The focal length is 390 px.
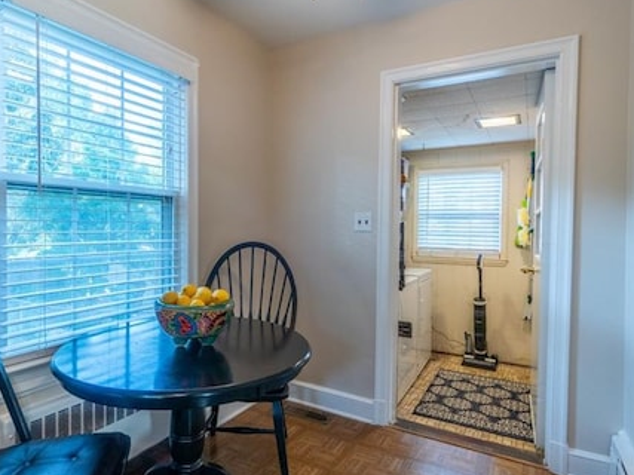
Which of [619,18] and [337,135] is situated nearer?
[619,18]

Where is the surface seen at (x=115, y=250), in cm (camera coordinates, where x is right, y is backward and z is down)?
(-91, -171, 5)

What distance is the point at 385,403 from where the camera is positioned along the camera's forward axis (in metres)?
2.37

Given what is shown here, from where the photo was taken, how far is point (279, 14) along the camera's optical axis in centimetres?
222

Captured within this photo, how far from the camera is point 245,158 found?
2.46 metres

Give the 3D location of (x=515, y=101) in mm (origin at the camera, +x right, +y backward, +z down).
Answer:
(1496, -3031, -1032)

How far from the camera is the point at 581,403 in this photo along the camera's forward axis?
6.31 ft

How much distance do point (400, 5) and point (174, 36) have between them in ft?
4.00

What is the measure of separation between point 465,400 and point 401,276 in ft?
3.38

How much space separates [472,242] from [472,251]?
10 cm

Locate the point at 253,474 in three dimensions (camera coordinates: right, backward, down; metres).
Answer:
(-0.30, -1.84, 1.10)

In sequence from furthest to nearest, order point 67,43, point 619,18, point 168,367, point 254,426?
point 254,426 > point 619,18 > point 67,43 > point 168,367

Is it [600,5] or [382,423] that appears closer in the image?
[600,5]

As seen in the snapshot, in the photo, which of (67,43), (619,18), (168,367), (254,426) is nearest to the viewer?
(168,367)

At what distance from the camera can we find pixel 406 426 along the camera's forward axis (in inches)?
93.1

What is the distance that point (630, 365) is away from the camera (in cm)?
174

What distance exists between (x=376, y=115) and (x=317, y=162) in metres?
0.47

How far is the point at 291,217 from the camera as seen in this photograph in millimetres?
2613

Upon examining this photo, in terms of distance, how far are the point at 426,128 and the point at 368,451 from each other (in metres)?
2.76

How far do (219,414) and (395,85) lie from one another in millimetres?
2161

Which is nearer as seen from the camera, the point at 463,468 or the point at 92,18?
the point at 92,18

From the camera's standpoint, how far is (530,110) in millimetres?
3256

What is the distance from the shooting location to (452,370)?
12.0 feet
